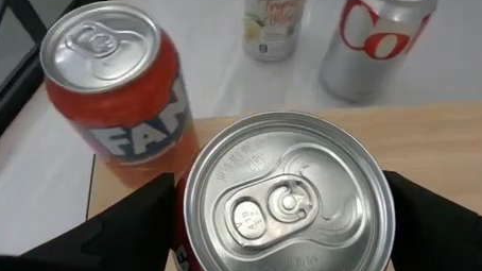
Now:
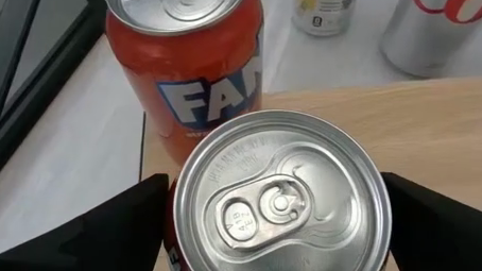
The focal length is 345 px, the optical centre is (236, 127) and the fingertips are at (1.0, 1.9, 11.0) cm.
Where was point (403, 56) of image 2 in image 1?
[338, 84]
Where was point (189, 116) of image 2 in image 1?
[118, 150]
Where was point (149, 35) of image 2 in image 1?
[77, 93]
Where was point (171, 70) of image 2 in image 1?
[99, 118]
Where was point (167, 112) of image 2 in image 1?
[101, 147]
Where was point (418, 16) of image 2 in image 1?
[347, 50]
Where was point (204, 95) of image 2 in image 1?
[127, 135]
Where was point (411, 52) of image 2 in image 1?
[344, 81]
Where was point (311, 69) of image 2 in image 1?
[258, 92]
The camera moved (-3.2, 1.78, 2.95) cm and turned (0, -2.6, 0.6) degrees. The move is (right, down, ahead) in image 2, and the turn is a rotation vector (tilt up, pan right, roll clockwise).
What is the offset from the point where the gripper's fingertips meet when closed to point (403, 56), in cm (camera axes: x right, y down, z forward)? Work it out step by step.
Same point in image 1: (338, 84)
Lens distortion: small
Without the rotation = (338, 84) rotated by (0, 2.6, -0.6) degrees = (355, 82)
Parallax in x = 355 - 403 = -48 px
Pixels from centre = 355 - 236 = 119 px
Depth = (focal length * move right - pixels from centre * move ahead) / parallax = (345 * (-3.2) - 119 * 2.95) / (-48) = (-1104 - 351.05) / (-48) = -1455.05 / (-48) = 30.3 cm
Right of the camera: about 14.8 cm
Down from the camera: about -6.3 cm
Offset = (right, down, depth) - fingertips = (14.8, -6.3, 30.3) - (1.0, 1.9, 11.0) = (13.8, -8.2, 19.3) cm
Between the fingers? no
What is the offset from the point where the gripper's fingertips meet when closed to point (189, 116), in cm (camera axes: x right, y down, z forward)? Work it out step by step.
Same point in image 1: (118, 150)
Lens distortion: small
Without the rotation = (118, 150) rotated by (0, 2.6, -0.6) degrees = (135, 151)
Parallax in x = 135 - 189 = -54 px
Pixels from centre = 135 - 236 = -101 px
Depth = (focal length * move right - pixels from centre * move ahead) / parallax = (345 * (-3.2) - (-101) * 2.95) / (-54) = (-1104 - (-297.95)) / (-54) = -806.05 / (-54) = 14.9 cm
Right of the camera = (x - centre x) * depth / focal length = (189 - 236) * 14.9 / 345 = -2.0 cm
Down from the camera = (y - centre y) * depth / focal length = (116 - 127) * 14.9 / 345 = -0.5 cm
Offset = (right, down, depth) - fingertips = (-2.0, -0.5, 14.9) - (1.0, 1.9, 11.0) = (-3.0, -2.4, 3.9) cm
Between the fingers? no
